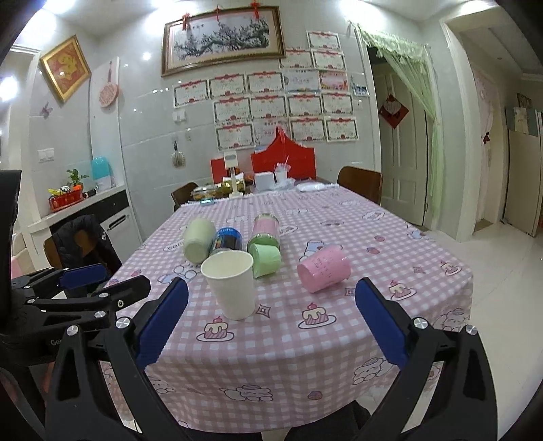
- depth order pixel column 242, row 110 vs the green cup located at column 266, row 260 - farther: pixel column 242, row 110
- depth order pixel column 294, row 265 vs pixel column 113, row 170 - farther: pixel column 113, row 170
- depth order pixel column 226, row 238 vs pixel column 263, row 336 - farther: pixel column 226, row 238
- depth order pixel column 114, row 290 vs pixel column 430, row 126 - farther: pixel column 430, row 126
